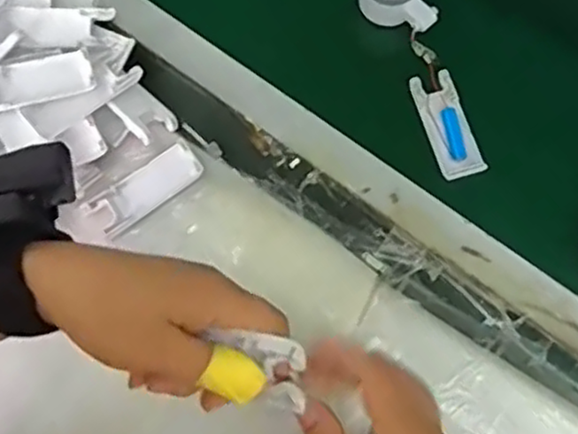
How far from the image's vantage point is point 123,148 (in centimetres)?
62.9

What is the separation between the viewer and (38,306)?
342 mm

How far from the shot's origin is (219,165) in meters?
0.622

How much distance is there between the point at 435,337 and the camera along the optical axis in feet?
1.906

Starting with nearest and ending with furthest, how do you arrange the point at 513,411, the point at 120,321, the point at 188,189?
the point at 120,321, the point at 513,411, the point at 188,189

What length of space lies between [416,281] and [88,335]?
320 millimetres

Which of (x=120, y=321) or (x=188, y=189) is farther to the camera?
(x=188, y=189)

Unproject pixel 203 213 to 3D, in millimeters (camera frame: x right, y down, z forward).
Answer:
(-74, -5, 612)

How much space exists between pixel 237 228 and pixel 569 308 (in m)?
0.289

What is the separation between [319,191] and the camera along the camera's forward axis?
2.036ft

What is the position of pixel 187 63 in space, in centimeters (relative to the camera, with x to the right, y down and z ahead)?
(-9.7, -14.8, 65.1)

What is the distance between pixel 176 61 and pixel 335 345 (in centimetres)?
36.3

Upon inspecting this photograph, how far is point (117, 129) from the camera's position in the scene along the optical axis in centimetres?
63.2

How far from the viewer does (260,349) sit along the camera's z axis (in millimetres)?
360

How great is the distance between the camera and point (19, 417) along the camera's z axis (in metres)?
0.608

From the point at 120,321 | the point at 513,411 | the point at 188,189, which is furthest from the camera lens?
the point at 188,189

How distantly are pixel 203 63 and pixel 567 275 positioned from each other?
38.3 cm

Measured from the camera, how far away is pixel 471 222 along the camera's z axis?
1.970 ft

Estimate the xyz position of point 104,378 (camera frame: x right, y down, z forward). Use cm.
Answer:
(-15.3, 13.2, 61.2)

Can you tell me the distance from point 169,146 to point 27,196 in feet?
0.933

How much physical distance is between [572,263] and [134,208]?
38.3 cm

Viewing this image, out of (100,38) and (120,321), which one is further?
(100,38)
